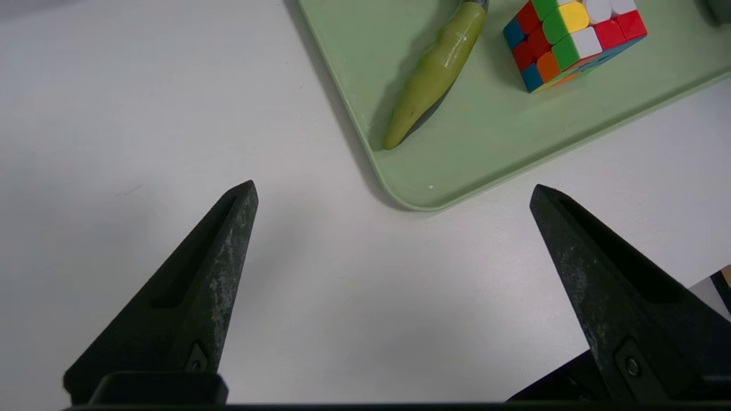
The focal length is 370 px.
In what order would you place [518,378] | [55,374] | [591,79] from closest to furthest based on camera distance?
[55,374]
[518,378]
[591,79]

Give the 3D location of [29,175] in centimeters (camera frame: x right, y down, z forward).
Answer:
(-20.7, -2.0, 22.4)

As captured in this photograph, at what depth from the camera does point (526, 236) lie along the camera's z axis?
0.27 m

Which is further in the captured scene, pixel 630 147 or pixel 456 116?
pixel 630 147

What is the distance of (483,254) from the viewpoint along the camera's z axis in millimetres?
266

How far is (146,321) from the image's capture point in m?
0.07

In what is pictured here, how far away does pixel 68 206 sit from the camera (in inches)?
8.90

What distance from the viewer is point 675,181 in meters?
0.30

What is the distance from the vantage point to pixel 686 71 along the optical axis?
0.31 m

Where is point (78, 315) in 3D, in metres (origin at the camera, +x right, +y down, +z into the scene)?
(-0.174, 0.066, 0.221)

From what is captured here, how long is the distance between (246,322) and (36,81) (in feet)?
0.67

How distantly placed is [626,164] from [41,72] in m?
0.42

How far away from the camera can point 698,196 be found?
30.0 centimetres

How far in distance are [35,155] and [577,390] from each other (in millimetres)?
398

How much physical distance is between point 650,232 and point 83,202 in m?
0.41

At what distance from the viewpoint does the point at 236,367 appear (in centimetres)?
23.2

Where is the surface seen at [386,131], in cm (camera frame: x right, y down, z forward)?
(1.4, -5.1, 24.3)

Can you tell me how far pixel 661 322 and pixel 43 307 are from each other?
29.3 centimetres

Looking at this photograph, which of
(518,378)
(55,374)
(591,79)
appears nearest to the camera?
(55,374)

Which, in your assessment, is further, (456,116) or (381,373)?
(456,116)

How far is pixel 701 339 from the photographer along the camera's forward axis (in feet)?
0.22

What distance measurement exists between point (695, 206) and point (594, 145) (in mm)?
102
